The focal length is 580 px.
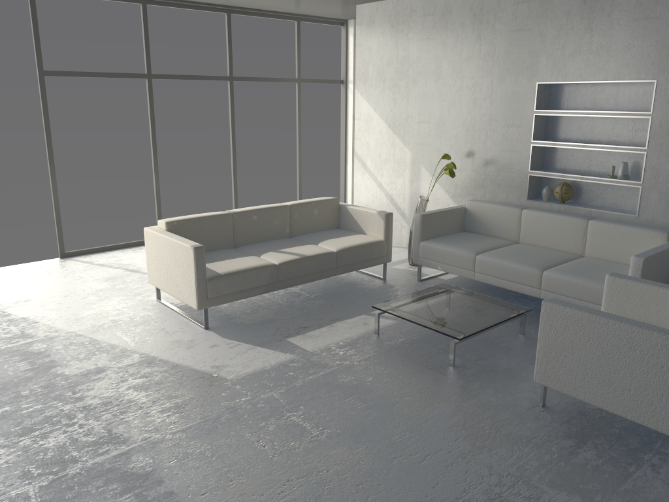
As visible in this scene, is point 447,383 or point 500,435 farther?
point 447,383

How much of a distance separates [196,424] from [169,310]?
5.41 feet

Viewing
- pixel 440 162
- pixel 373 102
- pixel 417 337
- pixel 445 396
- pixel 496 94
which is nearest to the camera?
pixel 445 396

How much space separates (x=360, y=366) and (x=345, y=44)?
17.1 feet

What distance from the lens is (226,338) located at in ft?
12.6

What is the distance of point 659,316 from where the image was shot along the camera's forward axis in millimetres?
3041

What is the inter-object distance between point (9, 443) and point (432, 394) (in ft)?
6.79

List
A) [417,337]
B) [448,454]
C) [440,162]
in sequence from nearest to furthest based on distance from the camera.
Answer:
1. [448,454]
2. [417,337]
3. [440,162]

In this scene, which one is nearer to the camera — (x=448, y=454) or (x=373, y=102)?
(x=448, y=454)

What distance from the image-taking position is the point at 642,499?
231 cm

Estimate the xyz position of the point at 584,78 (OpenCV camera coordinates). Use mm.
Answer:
(1934, -1337, 4483)

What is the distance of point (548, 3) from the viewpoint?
460 centimetres

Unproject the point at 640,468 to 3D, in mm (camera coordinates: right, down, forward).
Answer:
(1317, 937, 2493)

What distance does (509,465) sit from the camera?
251cm

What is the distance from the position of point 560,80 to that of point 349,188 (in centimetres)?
364

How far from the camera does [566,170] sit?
4.93 meters

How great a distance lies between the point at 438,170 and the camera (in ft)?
18.8

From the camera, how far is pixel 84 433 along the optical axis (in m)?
2.73

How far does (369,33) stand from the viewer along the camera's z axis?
6.11 metres

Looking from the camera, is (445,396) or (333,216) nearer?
(445,396)

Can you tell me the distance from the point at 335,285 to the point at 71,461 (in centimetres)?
272

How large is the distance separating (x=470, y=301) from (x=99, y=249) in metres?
3.87

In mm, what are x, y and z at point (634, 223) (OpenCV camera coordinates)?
(2201, -199, 4257)
